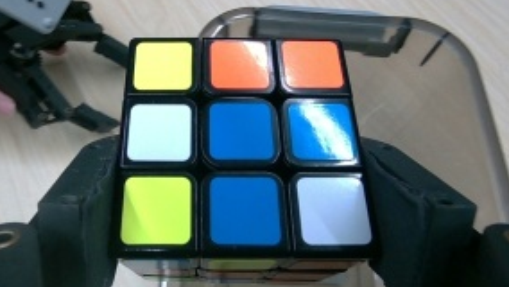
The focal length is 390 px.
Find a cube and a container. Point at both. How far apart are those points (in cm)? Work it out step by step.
Cube: at (242, 156), depth ≈ 9.0 cm
Container: at (466, 128), depth ≈ 21.1 cm
Difference in the image plane ≈ 13.6 cm
Depth difference = 21.1 - 9.0 = 12.1 cm
Straight-line distance = sqrt(difference in the image plane^2 + depth difference^2) = sqrt(13.6^2 + 12.1^2) = 18.2 cm
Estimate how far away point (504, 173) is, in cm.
19.4
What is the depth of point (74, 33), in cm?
33.8
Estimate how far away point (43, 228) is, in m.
0.068
